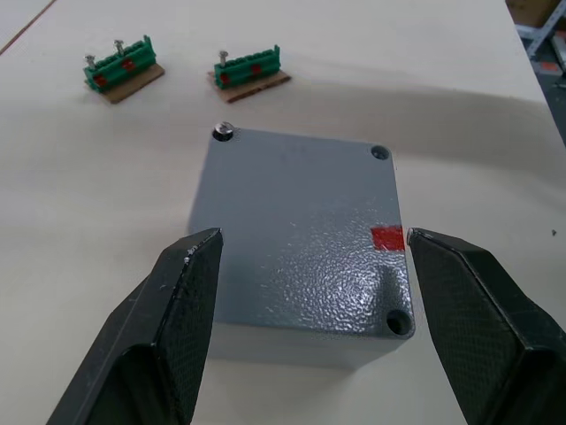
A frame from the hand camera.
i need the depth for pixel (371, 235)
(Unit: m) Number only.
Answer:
0.116
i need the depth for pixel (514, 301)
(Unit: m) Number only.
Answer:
0.061
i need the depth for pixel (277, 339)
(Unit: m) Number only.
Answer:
0.107
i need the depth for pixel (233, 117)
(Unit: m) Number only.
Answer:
0.219
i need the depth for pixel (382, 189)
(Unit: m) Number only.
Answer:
0.128
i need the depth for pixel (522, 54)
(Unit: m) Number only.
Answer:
0.303
